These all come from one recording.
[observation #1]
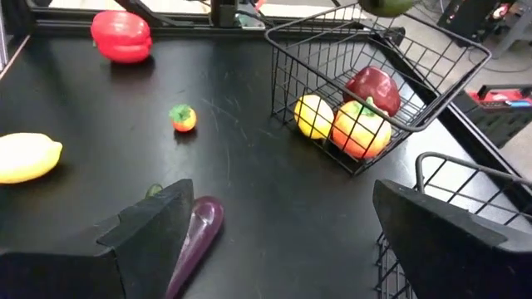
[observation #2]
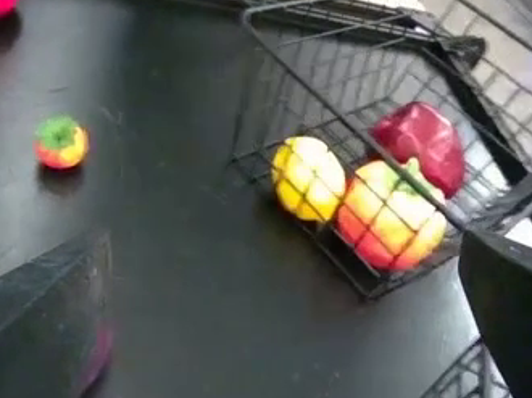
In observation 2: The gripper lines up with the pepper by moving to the right.
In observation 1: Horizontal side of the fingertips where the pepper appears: left
